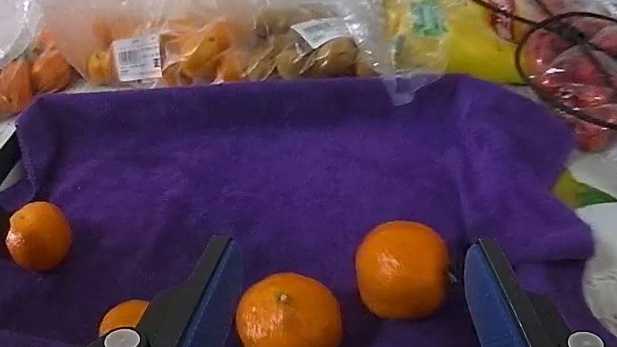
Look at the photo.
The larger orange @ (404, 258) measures 3.9 centimeters across.
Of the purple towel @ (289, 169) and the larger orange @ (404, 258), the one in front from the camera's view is the larger orange.
